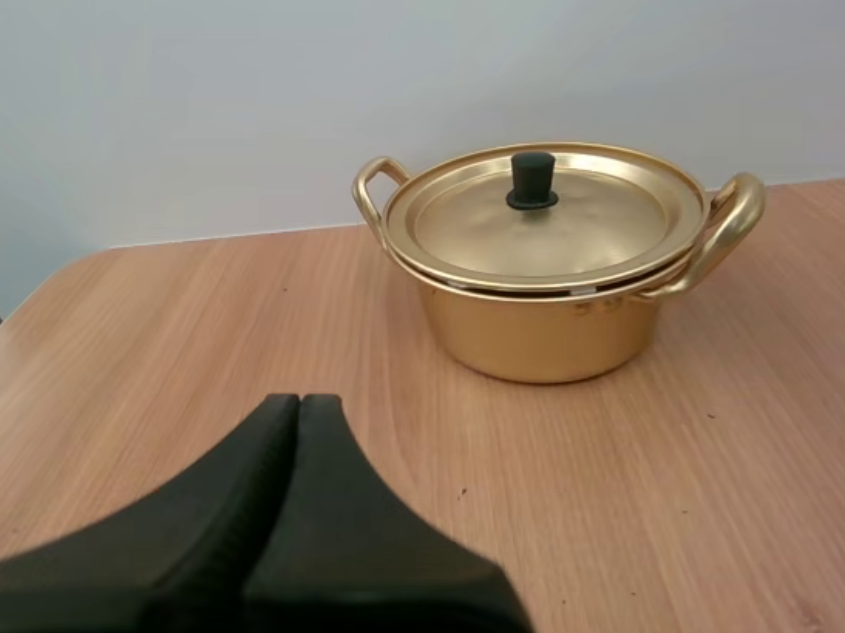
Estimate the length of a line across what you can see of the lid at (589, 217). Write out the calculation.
Actual span ≈ 16.2 cm
Edges: (385, 217), (705, 217)
Span in pixels = 705 - 385 = 320 px
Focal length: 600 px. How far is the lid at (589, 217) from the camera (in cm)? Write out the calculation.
Depth = focal length · actual span / span in pixels = 600 · 16.2 / 320 = 30.4 cm
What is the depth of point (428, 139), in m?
0.47
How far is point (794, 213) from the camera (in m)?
0.42
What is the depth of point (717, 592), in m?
0.21
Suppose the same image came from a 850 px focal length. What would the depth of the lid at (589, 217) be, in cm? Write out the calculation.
Depth = focal length · actual span / span in pixels = 850 · 16.2 / 320 = 43.0 cm
